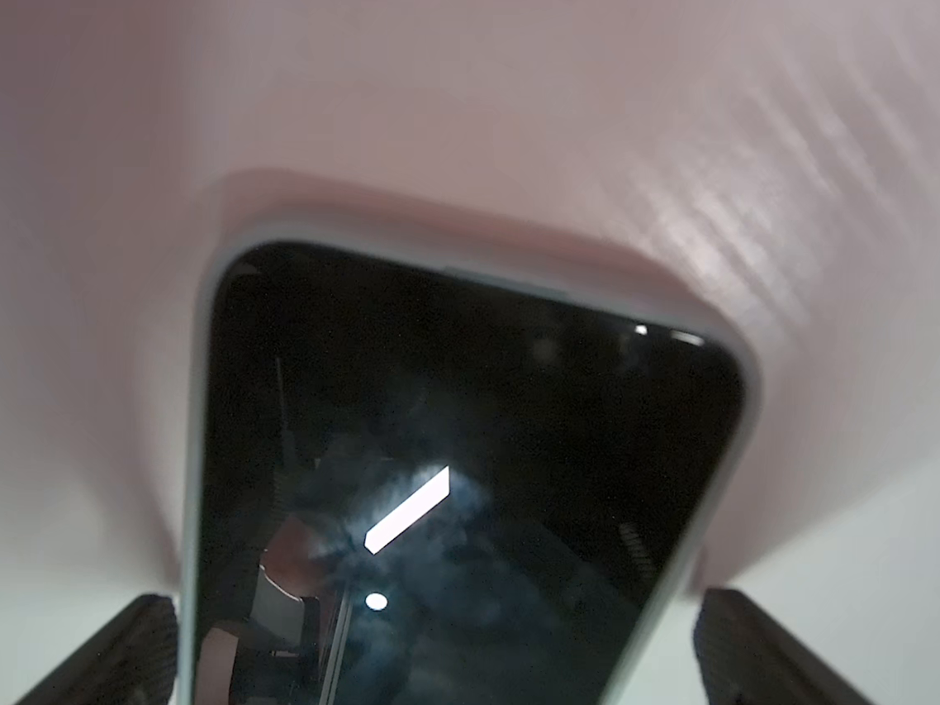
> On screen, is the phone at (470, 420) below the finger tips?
No
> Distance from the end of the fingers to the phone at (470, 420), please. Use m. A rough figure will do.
Approximately 0.04m
